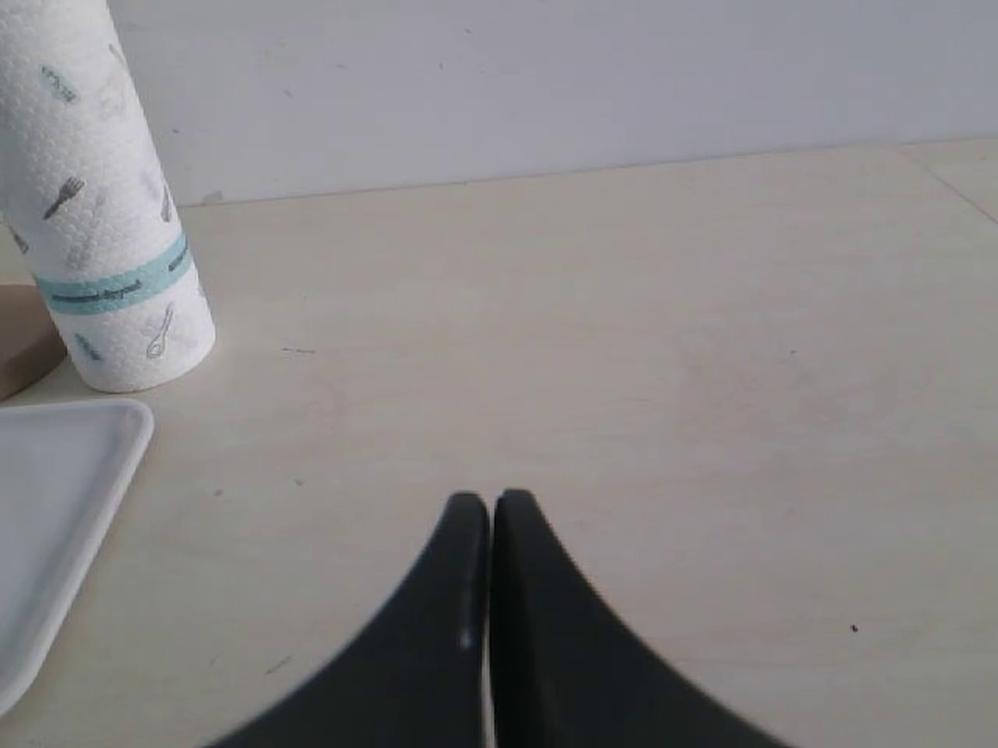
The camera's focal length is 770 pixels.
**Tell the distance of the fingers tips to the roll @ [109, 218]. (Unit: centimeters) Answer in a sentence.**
The gap is 35.6 cm.

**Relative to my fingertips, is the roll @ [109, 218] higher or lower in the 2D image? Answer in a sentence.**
The roll @ [109, 218] is higher in the 2D image.

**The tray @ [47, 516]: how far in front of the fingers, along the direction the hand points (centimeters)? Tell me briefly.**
Something like 22.4 cm.

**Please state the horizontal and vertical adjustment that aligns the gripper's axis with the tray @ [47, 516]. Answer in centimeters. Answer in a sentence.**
The alignment correction needed for the tray @ [47, 516] in gripper coordinates is 21.5 cm to the left and 13.9 cm down.

